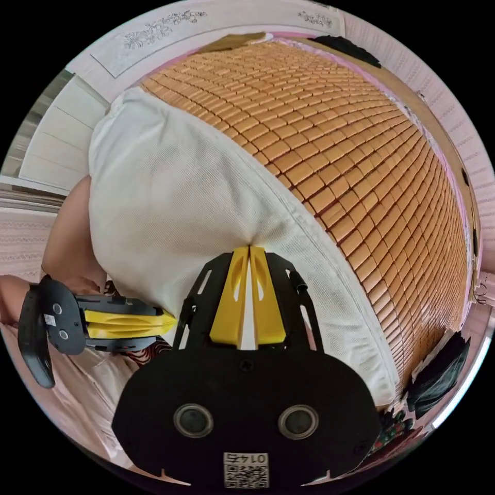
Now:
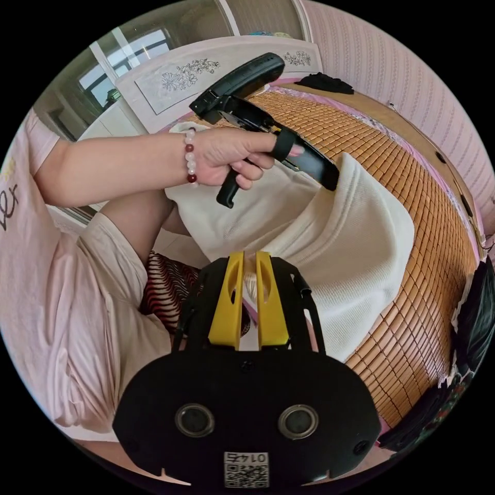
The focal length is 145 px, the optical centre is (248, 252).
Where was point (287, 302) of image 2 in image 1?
on the gripper
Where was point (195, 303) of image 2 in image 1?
on the gripper
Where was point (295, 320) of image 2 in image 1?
on the gripper
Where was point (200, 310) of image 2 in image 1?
on the gripper
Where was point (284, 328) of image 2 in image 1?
on the gripper
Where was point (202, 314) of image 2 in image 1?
on the gripper
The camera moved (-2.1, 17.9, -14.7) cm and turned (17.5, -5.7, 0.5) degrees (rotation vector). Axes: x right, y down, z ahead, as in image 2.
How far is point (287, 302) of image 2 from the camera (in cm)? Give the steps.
Match in image 1: it moves with the camera, so can't triangulate
Estimated depth ≈ 7.5 cm
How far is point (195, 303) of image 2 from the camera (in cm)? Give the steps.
Match in image 1: it moves with the camera, so can't triangulate
Estimated depth ≈ 7.4 cm
